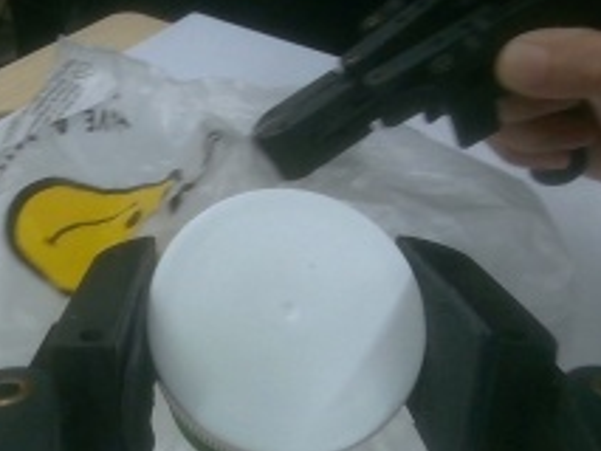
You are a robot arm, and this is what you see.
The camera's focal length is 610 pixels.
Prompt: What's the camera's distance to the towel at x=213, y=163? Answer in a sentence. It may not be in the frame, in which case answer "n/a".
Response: n/a

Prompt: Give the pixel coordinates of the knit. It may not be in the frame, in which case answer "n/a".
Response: n/a

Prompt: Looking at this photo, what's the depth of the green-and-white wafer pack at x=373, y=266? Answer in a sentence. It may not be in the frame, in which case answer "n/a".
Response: n/a

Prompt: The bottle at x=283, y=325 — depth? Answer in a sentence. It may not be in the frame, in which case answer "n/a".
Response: The estimated depth of the bottle at x=283, y=325 from the camera is 0.077 m.

